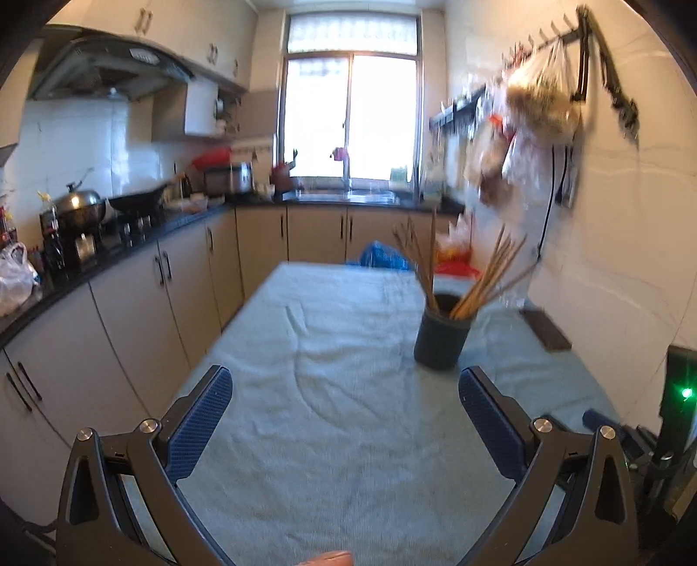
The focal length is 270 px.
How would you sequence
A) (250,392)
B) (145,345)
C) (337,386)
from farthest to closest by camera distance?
1. (145,345)
2. (337,386)
3. (250,392)

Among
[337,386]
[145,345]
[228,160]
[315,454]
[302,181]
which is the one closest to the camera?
[315,454]

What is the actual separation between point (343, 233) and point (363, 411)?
1388 millimetres

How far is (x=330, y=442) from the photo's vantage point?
0.268 m

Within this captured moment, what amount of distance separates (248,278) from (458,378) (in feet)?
5.503

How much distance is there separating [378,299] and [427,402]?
0.295 meters

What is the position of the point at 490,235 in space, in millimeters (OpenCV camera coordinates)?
(691, -262, 1137)

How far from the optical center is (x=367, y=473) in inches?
9.19

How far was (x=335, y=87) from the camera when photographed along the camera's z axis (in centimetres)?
175.5

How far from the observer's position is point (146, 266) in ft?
2.759

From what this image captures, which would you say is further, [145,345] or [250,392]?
[145,345]

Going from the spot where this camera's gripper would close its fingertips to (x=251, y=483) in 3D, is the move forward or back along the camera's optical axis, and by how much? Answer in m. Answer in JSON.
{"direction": "forward", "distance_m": 0.077}

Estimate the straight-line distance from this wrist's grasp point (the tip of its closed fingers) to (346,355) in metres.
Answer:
0.294

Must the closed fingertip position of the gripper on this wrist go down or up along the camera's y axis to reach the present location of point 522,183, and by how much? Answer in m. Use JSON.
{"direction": "up", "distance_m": 0.385}

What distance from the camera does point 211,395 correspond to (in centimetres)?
8.6

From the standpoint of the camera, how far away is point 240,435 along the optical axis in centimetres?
26.0

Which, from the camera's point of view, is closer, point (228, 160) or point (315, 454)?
point (315, 454)

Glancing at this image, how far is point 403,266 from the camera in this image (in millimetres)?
1009

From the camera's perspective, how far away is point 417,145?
1849mm

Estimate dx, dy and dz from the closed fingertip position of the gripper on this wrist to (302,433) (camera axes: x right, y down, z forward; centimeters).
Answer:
(-5.0, 13.1, 14.6)

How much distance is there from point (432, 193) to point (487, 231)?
797mm

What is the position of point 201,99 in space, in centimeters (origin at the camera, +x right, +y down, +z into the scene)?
(-94.0, -123.8, 122.1)

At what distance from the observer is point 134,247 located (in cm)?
76.1

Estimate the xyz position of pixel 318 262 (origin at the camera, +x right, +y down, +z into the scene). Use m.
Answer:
(-0.177, -0.178, 1.704)

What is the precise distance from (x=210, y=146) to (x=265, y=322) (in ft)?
7.044

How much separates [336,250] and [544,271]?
1.204m
